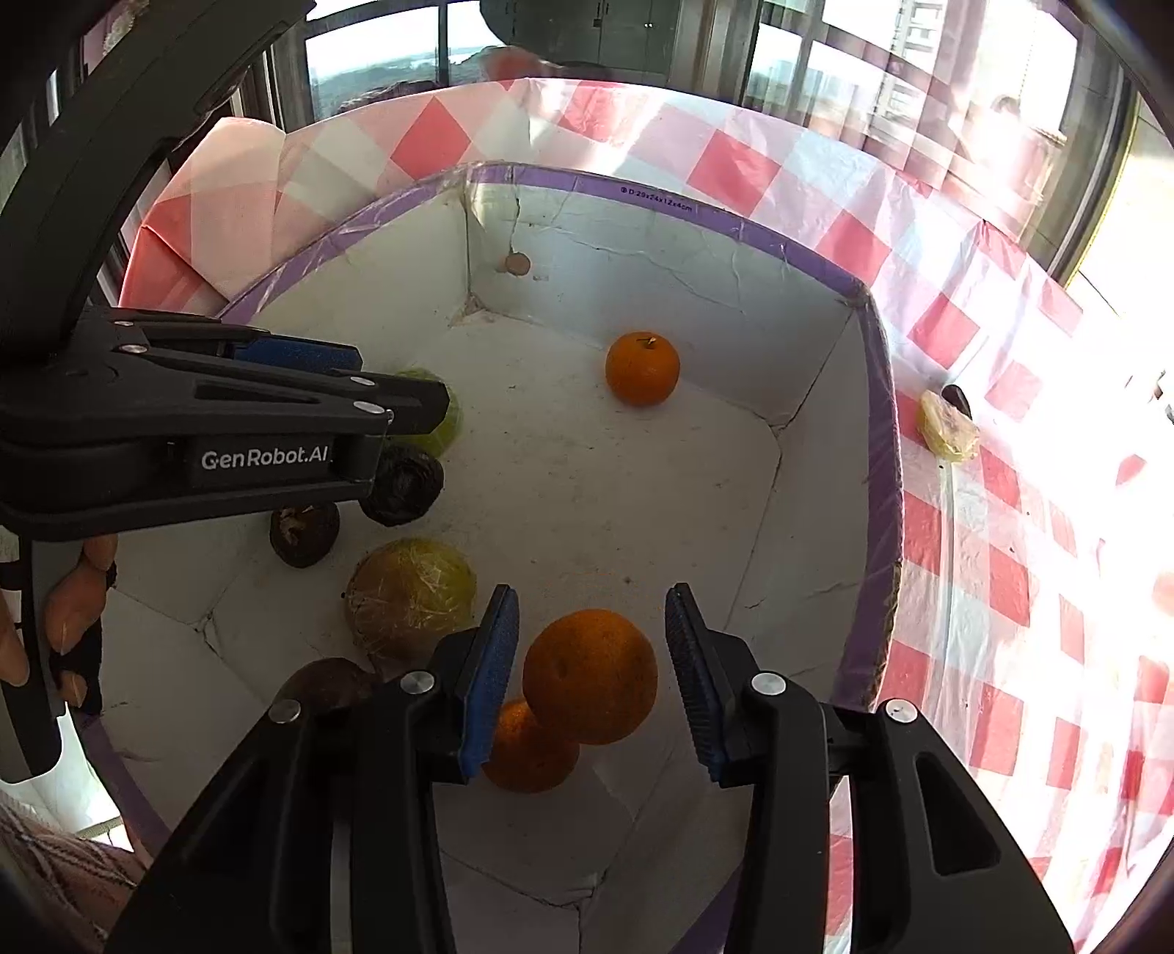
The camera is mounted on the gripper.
**Question:** Ignore everything else; how wide is the orange seen at (642, 369)?
**Answer:** Probably around 4.2 centimeters.

**Question:** What is the depth value of the dark fruit seen at (303, 534)?
**Answer:** Roughly 19.0 centimeters from the viewpoint.

**Question:** What distance separates the orange seen at (642, 369) from the dark fruit seen at (303, 534)?
**Answer:** It's about 19.9 centimeters.

